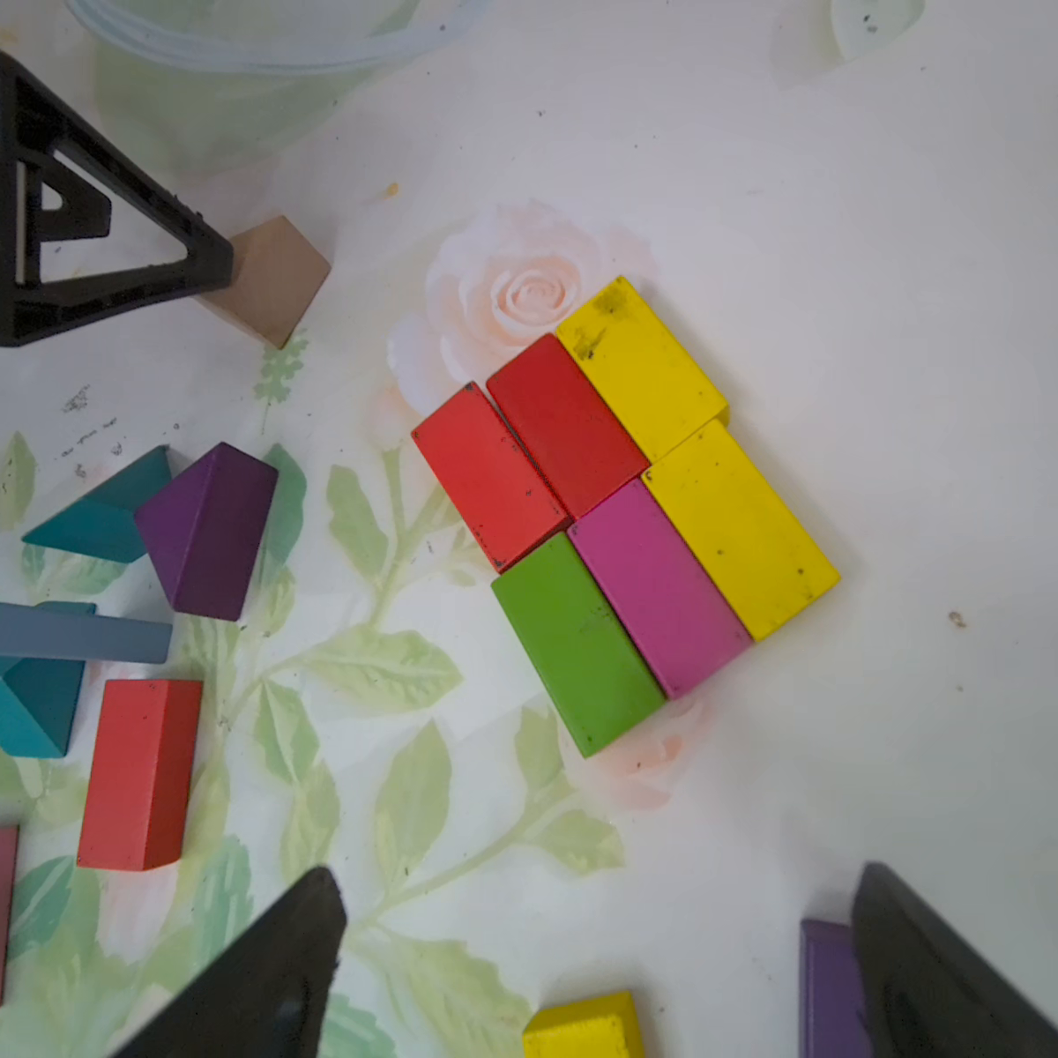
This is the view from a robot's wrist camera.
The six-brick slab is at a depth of 18.8 centimeters.
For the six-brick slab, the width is 8.8 centimeters.
